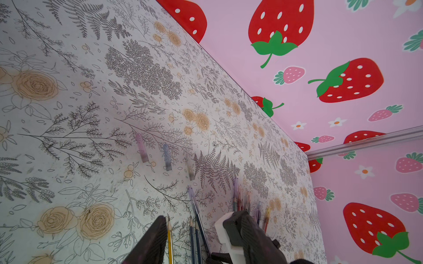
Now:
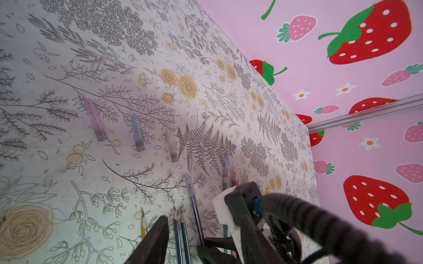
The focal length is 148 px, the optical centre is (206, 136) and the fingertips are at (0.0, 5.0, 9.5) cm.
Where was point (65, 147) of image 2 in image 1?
[123, 166]
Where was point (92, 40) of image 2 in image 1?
[141, 92]
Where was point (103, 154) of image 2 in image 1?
[145, 172]
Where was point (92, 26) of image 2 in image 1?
[142, 83]
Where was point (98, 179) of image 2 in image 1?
[141, 190]
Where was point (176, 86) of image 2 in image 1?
[194, 121]
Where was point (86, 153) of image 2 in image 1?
[135, 170]
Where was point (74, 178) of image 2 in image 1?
[127, 188]
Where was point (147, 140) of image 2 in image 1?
[173, 162]
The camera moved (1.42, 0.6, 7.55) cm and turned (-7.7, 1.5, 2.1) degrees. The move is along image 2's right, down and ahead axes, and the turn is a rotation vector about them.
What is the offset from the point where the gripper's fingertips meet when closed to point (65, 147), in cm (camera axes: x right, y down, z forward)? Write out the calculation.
Same point in image 1: (123, 166)
Lens distortion: small
With the camera's turn undone = (123, 166) rotated by (7.7, -1.5, -2.1) degrees = (120, 149)
Disparity in x = 120 - 65 = 55 px
Pixels from centre = 120 - 206 = -86 px
Depth = (focal length × move right - pixels from centre × move ahead) / disparity = (148 × 1.42 - (-86) × 7.55) / 55 = (210.16 - (-649.3)) / 55 = 859.46 / 55 = 15.6 cm
Right of the camera ≈ -14.8 cm
Down from the camera ≈ 1.0 cm
Offset = (right, down, depth) - fingertips = (-14.8, 1.0, 15.6) - (0.0, 5.0, 9.5) = (-14.8, -4.0, 6.1) cm
Between the fingers? no
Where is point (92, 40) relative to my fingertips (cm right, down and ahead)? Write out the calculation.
Same point in image 1: (141, 92)
Lens distortion: small
With the camera's turn undone = (141, 92) rotated by (7.7, -1.5, -2.1) degrees = (131, 71)
Disparity in x = 131 - 92 = 39 px
Pixels from centre = 131 - 206 = -75 px
Depth = (focal length × move right - pixels from centre × move ahead) / disparity = (148 × 1.42 - (-75) × 7.55) / 39 = (210.16 - (-566.25)) / 39 = 776.41 / 39 = 19.9 cm
Right of the camera ≈ -15.3 cm
Down from the camera ≈ -12.3 cm
Offset = (right, down, depth) - fingertips = (-15.3, -12.3, 19.9) - (0.0, 5.0, 9.5) = (-15.3, -17.3, 10.4) cm
Between the fingers? no
